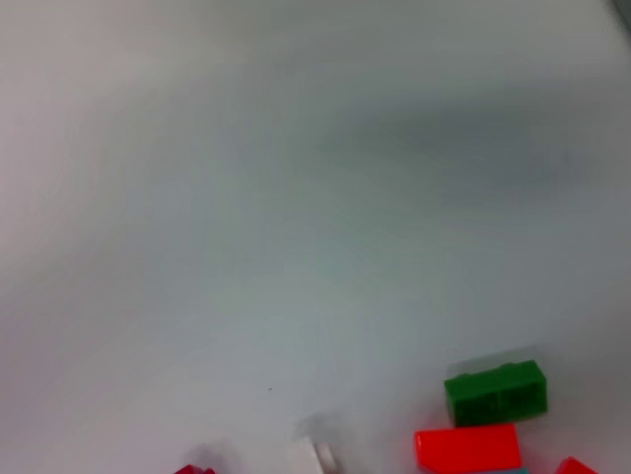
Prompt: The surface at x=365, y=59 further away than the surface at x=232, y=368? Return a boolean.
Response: true

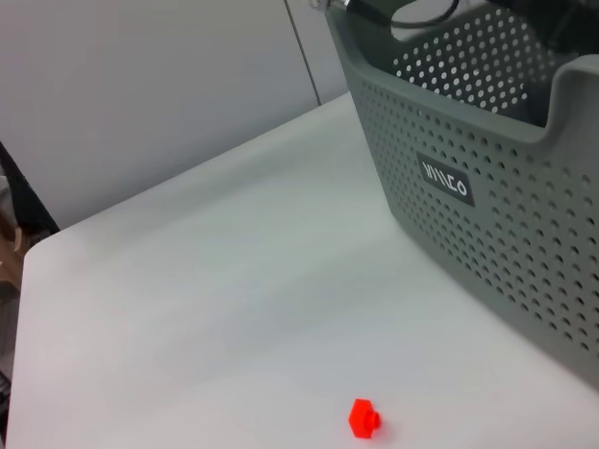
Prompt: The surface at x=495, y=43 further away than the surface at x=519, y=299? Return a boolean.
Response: true

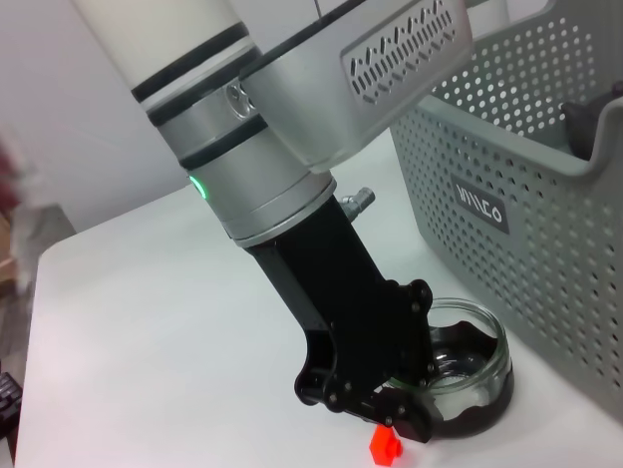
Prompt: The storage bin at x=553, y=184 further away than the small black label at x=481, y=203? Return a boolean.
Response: false

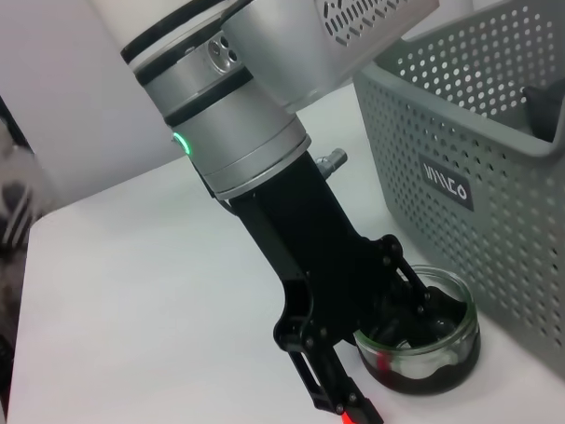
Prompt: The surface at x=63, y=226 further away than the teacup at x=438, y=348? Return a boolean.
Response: true

